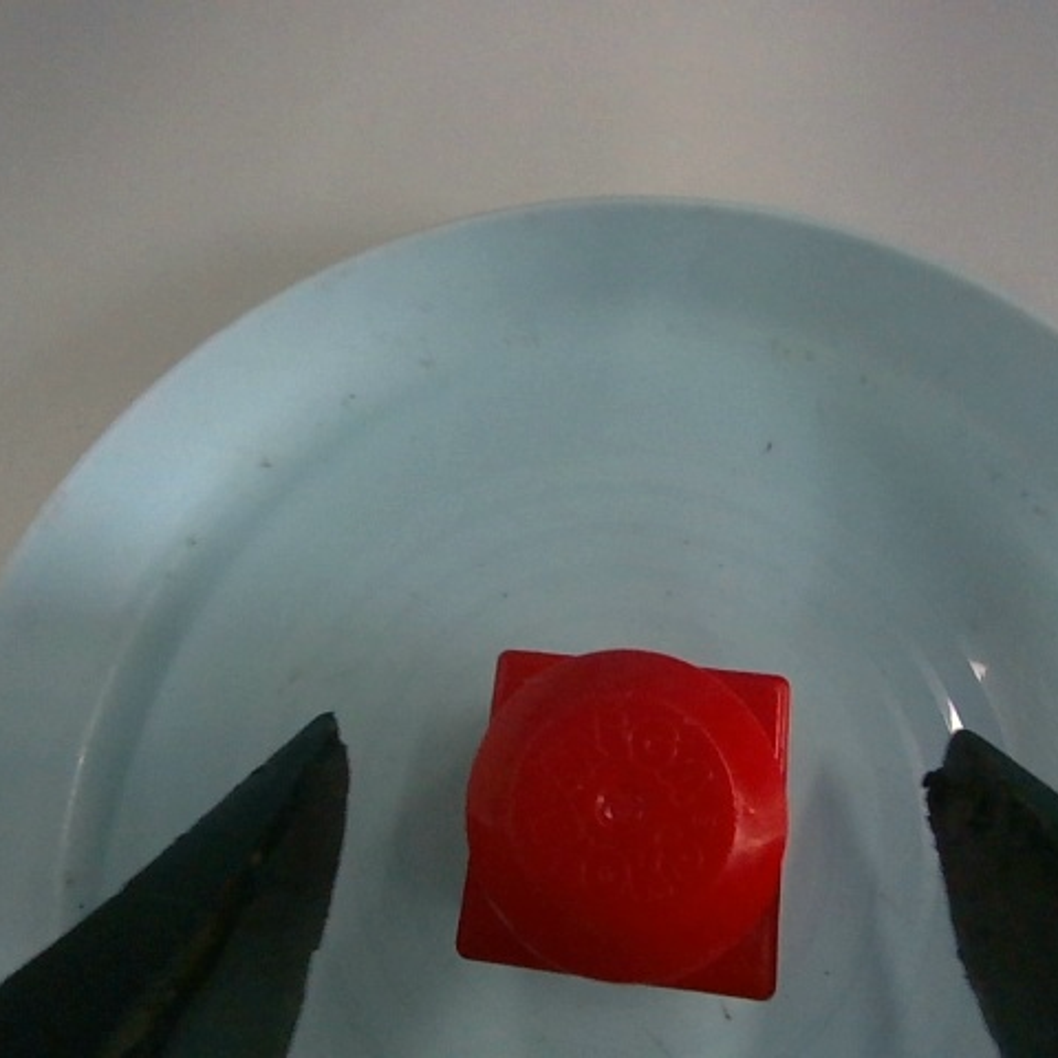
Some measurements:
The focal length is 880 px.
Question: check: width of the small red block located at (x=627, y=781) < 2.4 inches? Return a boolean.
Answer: True

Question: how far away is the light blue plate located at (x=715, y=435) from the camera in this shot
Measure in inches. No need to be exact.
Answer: 6 inches.

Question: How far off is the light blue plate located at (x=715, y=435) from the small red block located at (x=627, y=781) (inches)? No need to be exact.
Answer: 3 inches.

